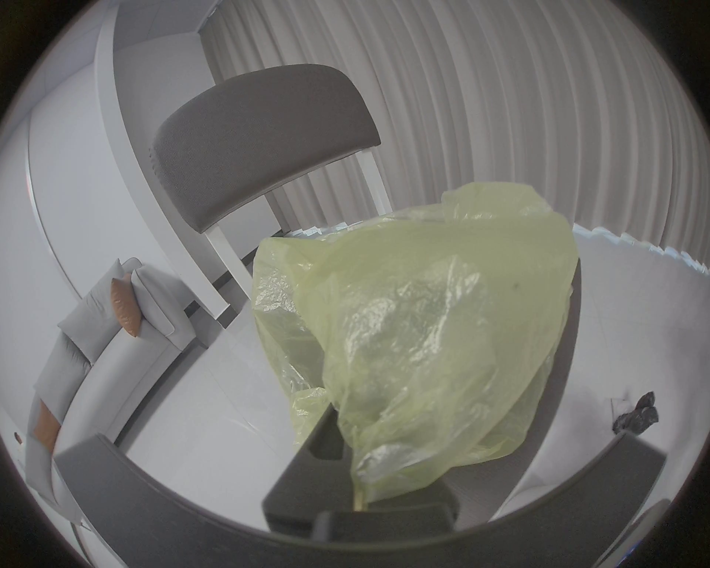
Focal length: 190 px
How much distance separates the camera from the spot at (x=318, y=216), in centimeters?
177.3

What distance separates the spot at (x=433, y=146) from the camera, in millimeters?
945

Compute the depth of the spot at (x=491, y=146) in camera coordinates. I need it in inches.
31.0

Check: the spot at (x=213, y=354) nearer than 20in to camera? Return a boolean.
False

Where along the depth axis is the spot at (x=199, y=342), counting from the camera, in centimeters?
96.0

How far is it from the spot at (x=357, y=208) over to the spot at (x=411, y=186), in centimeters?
50.0

